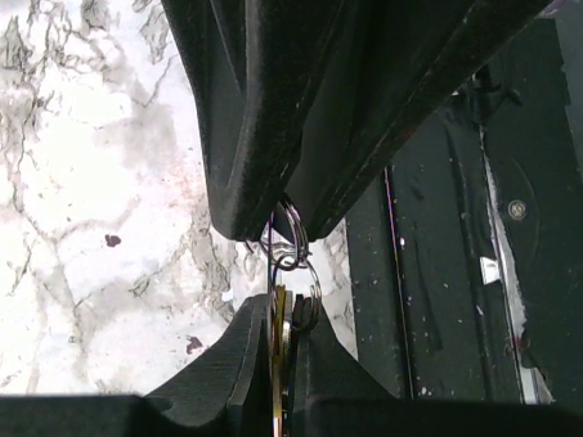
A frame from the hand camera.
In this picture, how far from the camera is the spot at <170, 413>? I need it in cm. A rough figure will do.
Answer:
Approximately 7 cm.
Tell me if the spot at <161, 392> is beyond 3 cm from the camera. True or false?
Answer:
True.
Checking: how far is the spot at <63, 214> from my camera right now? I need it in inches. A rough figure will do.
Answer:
Approximately 12 in.
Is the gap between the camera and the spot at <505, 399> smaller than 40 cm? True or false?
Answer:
True.
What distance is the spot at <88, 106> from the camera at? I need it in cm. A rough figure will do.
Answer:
Approximately 33 cm.
